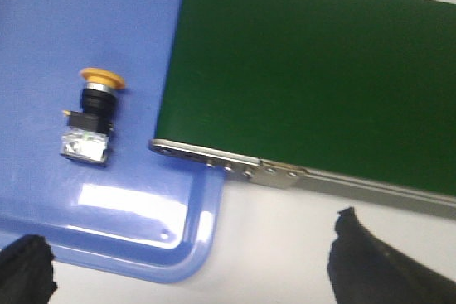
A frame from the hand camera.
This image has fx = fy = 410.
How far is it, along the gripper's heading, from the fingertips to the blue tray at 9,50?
The blue tray at 9,50: 0.297 m.

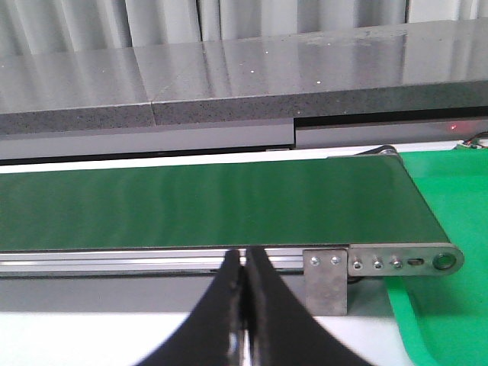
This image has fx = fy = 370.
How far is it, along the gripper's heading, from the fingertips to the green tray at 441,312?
The green tray at 441,312: 0.144 m.

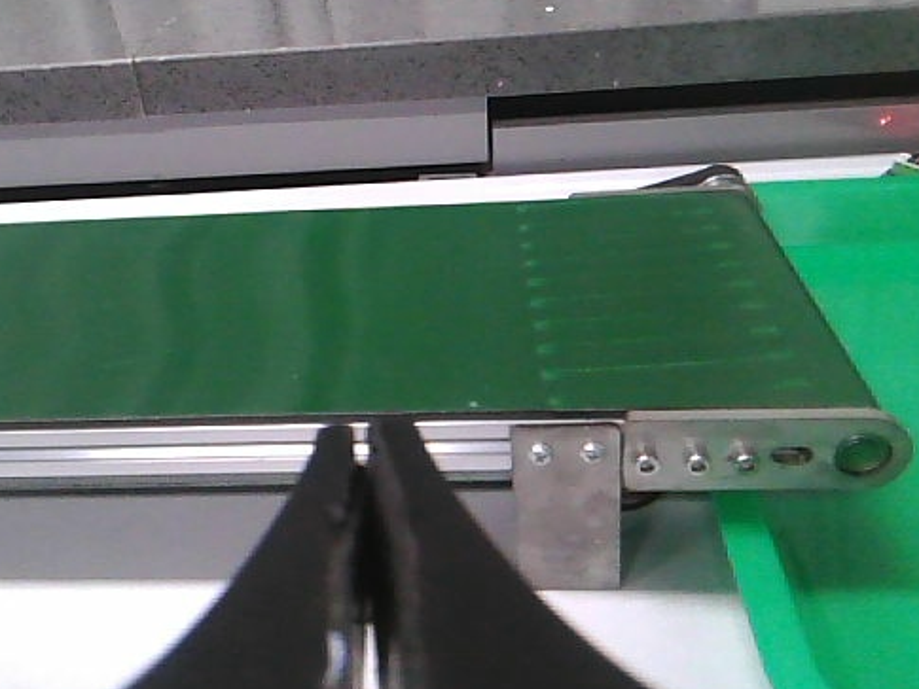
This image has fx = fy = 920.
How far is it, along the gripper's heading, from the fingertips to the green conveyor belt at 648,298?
The green conveyor belt at 648,298: 0.213 m.

